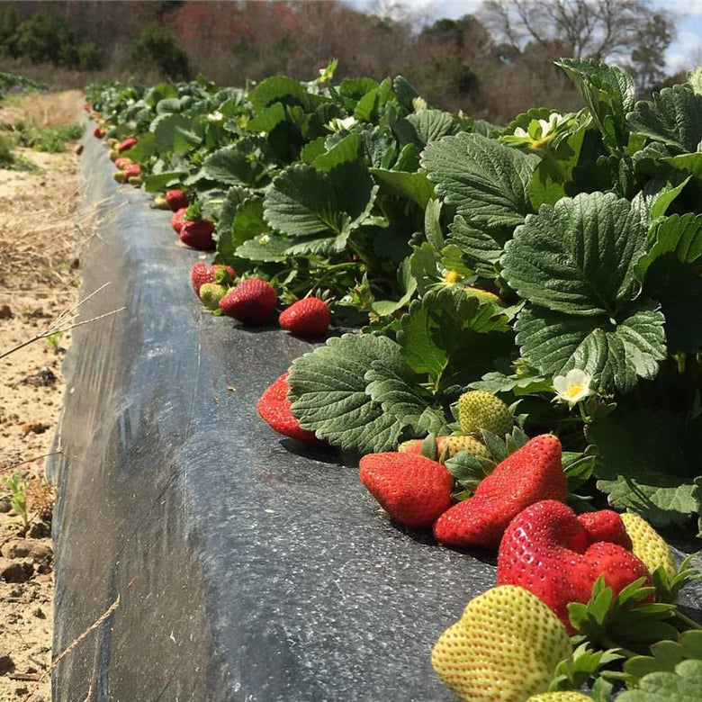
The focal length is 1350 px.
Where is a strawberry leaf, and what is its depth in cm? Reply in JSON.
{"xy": [481, 190], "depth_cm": 72.8}
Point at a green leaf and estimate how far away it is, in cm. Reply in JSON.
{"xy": [594, 343], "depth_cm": 62.5}
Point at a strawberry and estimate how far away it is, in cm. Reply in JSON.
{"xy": [561, 557], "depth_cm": 52.5}
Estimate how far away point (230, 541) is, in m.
0.61
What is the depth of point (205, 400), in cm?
80.0
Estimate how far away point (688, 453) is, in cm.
64.6
